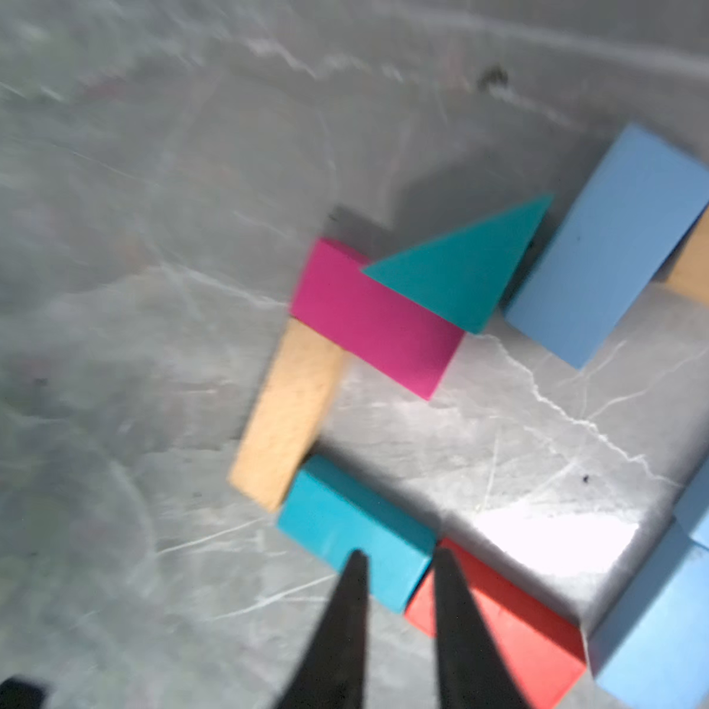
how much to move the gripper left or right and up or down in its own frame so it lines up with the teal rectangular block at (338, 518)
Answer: left 2.1 centimeters, down 3.2 centimeters
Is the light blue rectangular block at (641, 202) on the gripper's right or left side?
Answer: right
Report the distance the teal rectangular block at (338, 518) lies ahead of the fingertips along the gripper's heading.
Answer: 4.6 centimeters
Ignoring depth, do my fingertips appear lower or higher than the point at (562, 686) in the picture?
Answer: higher
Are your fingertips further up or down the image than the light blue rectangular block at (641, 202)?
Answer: down
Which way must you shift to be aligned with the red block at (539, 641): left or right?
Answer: right
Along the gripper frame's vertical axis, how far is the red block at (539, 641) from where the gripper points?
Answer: down 5.8 centimeters
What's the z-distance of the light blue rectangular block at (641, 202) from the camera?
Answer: 10.9 centimeters
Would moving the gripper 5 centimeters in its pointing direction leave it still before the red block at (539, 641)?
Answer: nope
